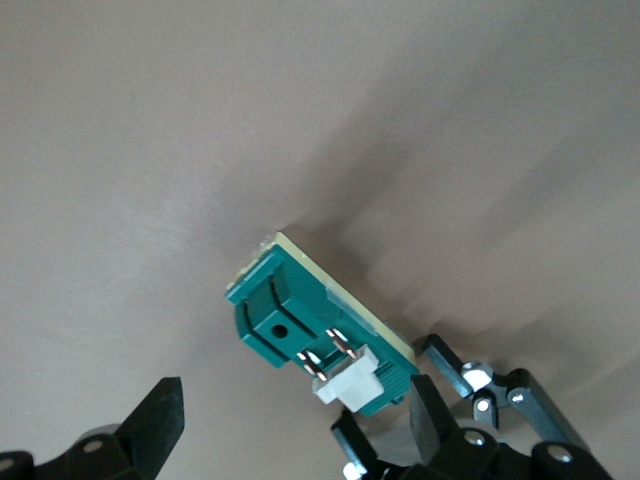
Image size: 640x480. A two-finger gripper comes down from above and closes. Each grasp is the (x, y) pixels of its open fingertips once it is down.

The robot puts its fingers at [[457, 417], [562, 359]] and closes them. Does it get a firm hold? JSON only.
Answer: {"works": true}

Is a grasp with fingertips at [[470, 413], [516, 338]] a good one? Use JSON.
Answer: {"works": true}

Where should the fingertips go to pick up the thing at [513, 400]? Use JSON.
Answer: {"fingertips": [[469, 406], [518, 346]]}

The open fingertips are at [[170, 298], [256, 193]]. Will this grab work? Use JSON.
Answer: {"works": false, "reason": "misses"}

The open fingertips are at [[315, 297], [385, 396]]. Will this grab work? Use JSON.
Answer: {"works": false, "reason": "finger_hits_object"}

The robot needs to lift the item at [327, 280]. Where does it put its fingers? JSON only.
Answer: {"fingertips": [[285, 372], [412, 316]]}

